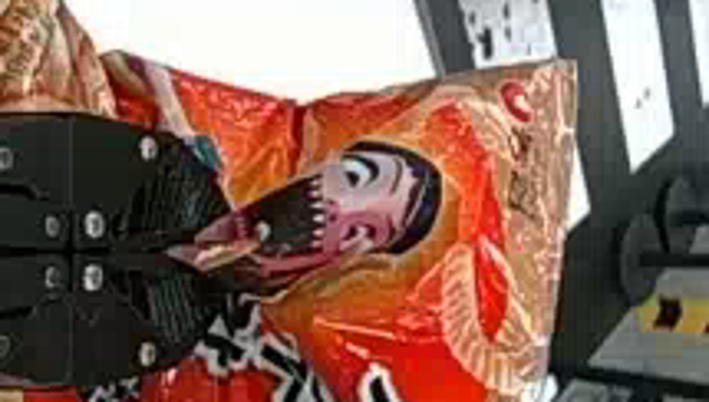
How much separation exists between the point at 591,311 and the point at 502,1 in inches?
40.76

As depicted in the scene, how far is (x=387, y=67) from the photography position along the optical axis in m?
0.554

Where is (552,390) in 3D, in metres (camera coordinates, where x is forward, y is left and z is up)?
(2.099, -0.605, -0.581)

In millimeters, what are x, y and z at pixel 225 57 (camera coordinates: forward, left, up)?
(464, 77, 88)

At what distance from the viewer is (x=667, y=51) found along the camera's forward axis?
8.702 feet

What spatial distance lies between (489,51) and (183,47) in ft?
5.064

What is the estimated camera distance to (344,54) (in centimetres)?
52.7

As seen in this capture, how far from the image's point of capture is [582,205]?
2209 mm

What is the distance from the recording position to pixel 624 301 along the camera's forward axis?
242.8cm

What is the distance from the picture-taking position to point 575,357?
2.199 meters

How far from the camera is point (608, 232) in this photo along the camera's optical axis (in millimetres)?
2340

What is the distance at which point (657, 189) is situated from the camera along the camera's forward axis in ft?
8.565

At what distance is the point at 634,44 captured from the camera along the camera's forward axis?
8.080 ft

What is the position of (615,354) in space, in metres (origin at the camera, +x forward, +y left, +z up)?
(2.387, -0.914, -0.539)
